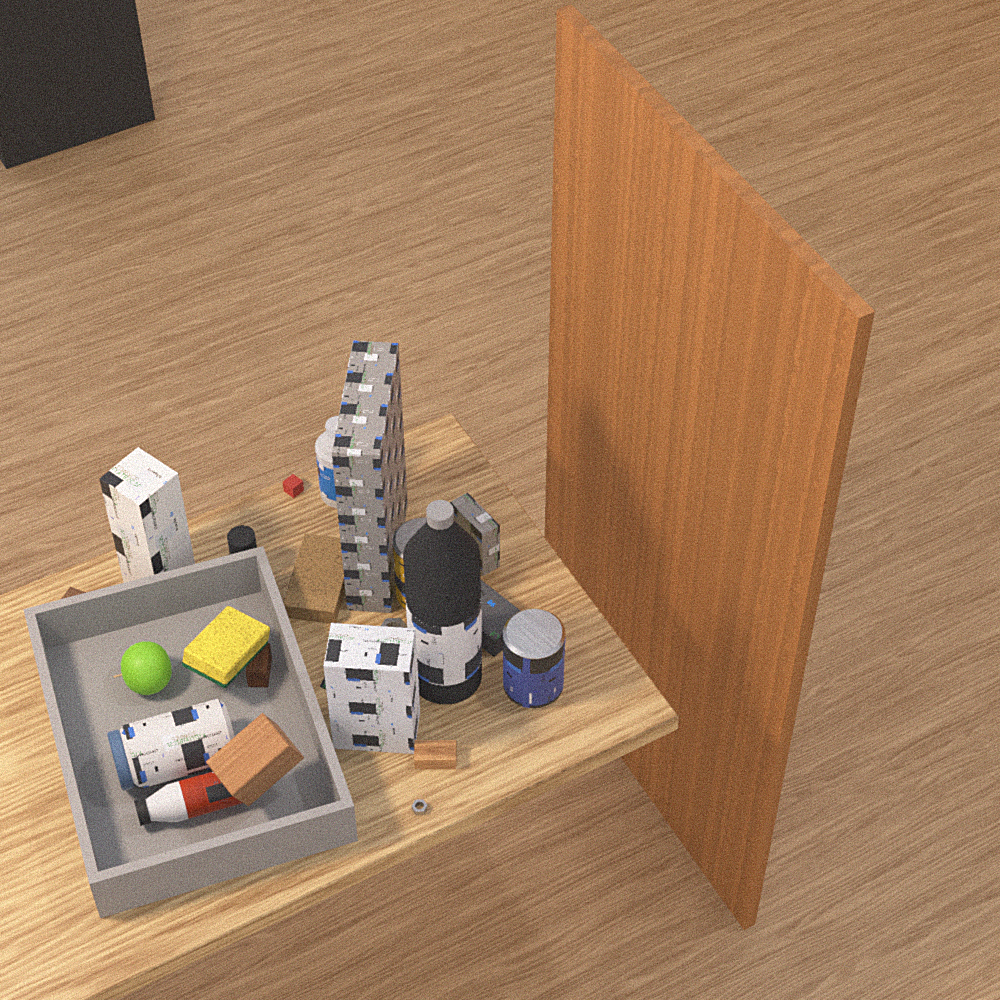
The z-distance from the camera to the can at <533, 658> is 2.29 metres.
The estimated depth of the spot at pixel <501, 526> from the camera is 2.56 metres.
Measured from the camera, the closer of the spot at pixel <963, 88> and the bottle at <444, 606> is the bottle at <444, 606>.
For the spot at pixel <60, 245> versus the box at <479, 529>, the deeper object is the spot at pixel <60, 245>.
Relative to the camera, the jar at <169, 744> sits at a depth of 2.25 metres.
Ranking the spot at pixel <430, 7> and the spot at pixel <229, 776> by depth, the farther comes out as the spot at pixel <430, 7>.
